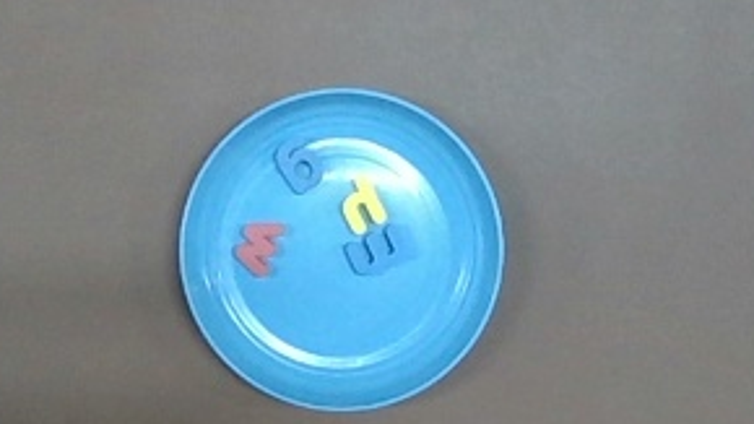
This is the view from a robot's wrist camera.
**Question:** Estimate the blue plate's real width, not how big it looks in the image.
**Answer:** Around 7.7 inches

**Question:** How far is the blue plate from where the picture was taken?
**Answer:** Around 24.8 inches

